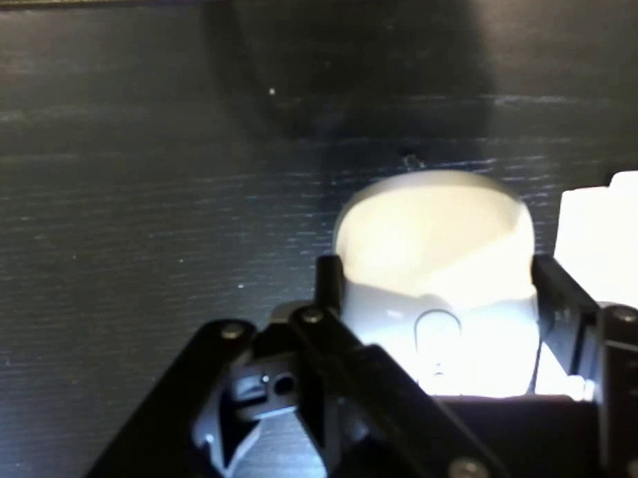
I'd like to know which is nearer the camera: the spot at pixel (584,179) or the mouse @ (443,249).
The mouse @ (443,249), I think.

I'd like to know which is nearer the camera: the spot at pixel (168,260) or the spot at pixel (478,16).
The spot at pixel (478,16), I think.

How much distance separates the camera from the spot at pixel (147,77)?
The depth is 0.160 metres.

Please report the distance between the lens and the spot at pixel (184,103).
Around 0.164 metres.

How far off is the spot at pixel (402,45) from whoever took this picture?
Its depth is about 0.156 metres.

Estimate the real-world distance between the spot at pixel (147,77) and the mouse @ (443,249).
About 0.105 metres, straight-line.

how far apart the spot at pixel (584,179) and the spot at pixel (478,16)
It comes to 0.070 metres.

How far would I have to move to get from the spot at pixel (184,103) to the spot at pixel (168,260) in a straight line?
They're about 0.059 metres apart.

